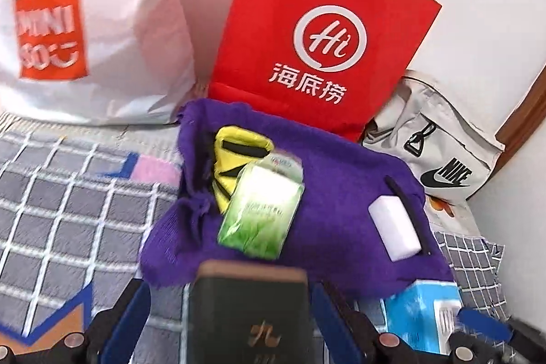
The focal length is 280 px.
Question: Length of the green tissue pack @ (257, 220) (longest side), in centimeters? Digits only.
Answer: 9.2

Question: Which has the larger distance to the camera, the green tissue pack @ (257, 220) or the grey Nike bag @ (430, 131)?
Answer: grey Nike bag

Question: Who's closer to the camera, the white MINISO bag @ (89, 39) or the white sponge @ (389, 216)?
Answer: white MINISO bag

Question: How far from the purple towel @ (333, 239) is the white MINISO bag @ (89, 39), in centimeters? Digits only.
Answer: 30.7

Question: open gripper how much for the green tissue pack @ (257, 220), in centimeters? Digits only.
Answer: 5.6

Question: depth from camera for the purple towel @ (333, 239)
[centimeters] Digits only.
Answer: 29.3

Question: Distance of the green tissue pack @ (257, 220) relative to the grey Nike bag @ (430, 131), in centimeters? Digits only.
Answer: 33.4

